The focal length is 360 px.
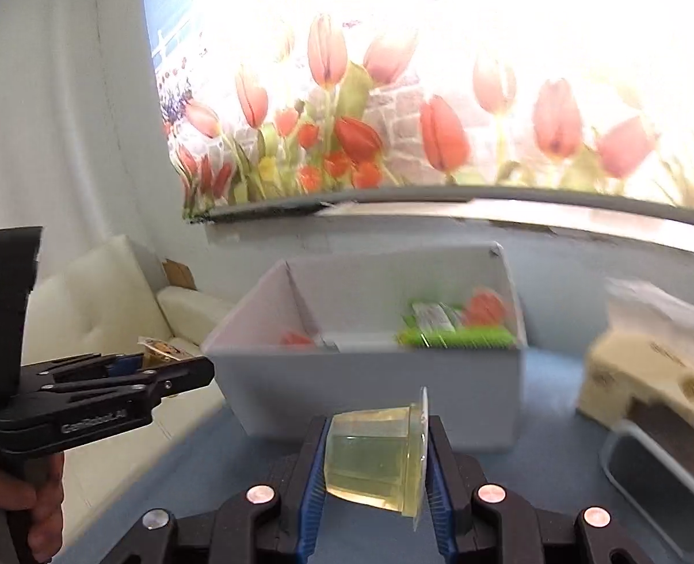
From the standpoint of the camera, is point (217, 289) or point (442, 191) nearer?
point (442, 191)

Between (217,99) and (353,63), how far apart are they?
0.342 metres

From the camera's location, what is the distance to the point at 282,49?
490mm

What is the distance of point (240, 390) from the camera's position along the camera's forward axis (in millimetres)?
325

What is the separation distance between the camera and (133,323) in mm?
1139

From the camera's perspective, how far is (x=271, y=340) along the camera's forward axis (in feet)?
1.422

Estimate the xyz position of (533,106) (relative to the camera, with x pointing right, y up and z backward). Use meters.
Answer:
(0.200, 0.206, -0.321)

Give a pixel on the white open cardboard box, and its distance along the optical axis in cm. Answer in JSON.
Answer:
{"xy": [379, 387], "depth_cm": 27.4}

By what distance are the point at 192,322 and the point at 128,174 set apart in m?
0.686

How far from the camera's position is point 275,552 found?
55mm

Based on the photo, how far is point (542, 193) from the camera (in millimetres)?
356

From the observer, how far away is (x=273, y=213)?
71.3cm

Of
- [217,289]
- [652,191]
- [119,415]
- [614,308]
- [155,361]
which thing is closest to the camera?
[119,415]

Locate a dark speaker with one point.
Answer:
[671, 486]

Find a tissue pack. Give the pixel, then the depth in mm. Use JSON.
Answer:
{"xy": [660, 370], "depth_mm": 201}

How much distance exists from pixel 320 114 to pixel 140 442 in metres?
0.856

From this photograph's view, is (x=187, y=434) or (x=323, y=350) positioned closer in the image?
(x=323, y=350)

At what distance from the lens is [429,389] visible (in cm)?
26.2

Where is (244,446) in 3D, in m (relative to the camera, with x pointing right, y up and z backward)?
(-0.115, -0.176, -0.346)

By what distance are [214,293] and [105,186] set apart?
668mm
